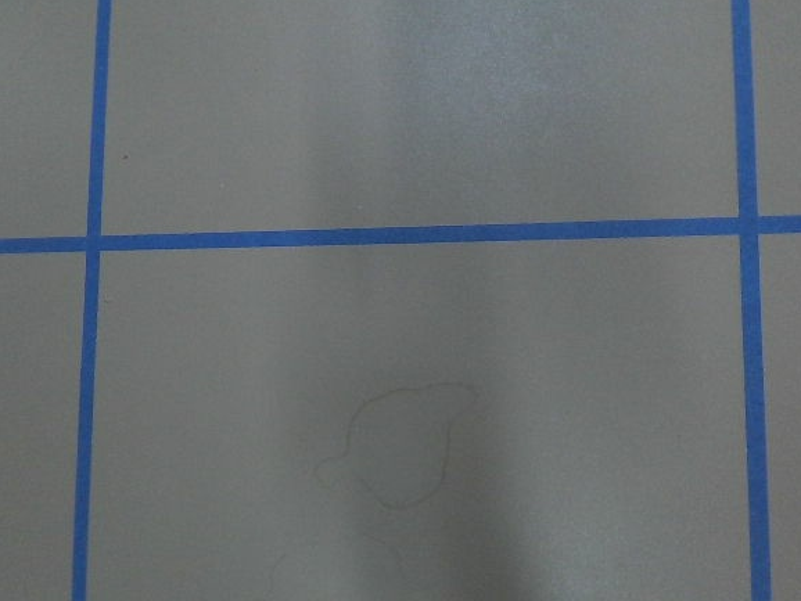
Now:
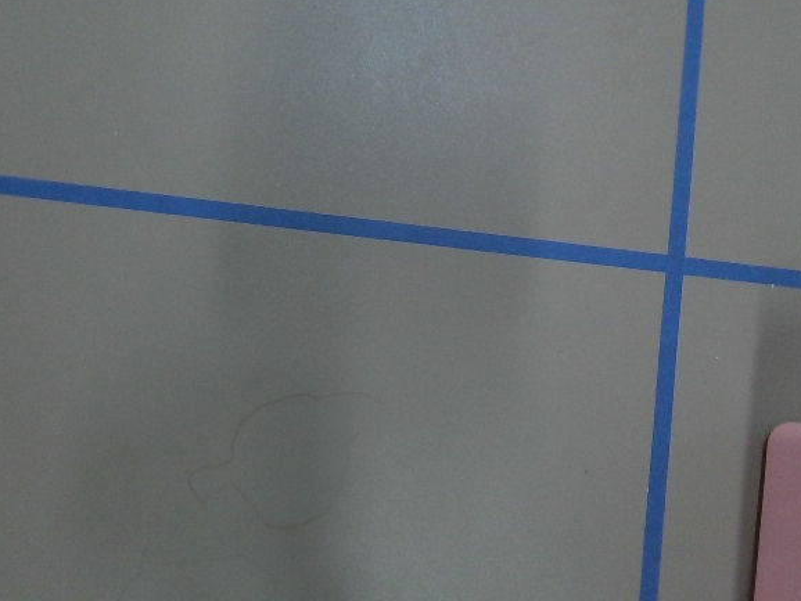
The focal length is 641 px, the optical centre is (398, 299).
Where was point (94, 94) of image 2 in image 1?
[202, 156]
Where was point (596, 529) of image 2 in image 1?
[697, 491]
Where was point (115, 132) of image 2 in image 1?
[222, 184]
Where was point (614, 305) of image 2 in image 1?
[689, 273]
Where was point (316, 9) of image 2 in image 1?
[374, 47]
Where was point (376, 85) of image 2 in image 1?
[434, 104]
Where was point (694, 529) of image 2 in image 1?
out of view
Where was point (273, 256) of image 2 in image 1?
[363, 271]
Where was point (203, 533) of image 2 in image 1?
[333, 517]
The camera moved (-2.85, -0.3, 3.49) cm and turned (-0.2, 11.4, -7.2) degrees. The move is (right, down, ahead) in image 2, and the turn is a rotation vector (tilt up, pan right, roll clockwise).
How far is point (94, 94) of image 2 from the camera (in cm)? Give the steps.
Match in image 1: (202, 156)
Lens distortion: small
Without the rotation = (202, 156) rotated by (0.2, -11.4, 7.2) degrees = (74, 108)
Shift in x = 74 - 94 = -20 px
Pixels from centre = 74 - 398 = -324 px
Depth = (focal length · move right - pixels from centre · move ahead) / shift = (641 · (-2.85) - (-324) · 3.49) / (-20) = (-1826.85 - (-1130.76)) / (-20) = -696.09 / (-20) = 34.8 cm
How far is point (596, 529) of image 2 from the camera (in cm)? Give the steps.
Match in image 1: (697, 491)
Lens distortion: small
Without the rotation = (697, 491) rotated by (0.2, -11.4, 7.2) degrees = (529, 502)
Shift in x = 529 - 596 = -67 px
Pixels from centre = 529 - 398 = 131 px
Depth = (focal length · move right - pixels from centre · move ahead) / shift = (641 · (-2.85) - 131 · 3.49) / (-67) = (-1826.85 - 457.19) / (-67) = -2284.04 / (-67) = 34.1 cm
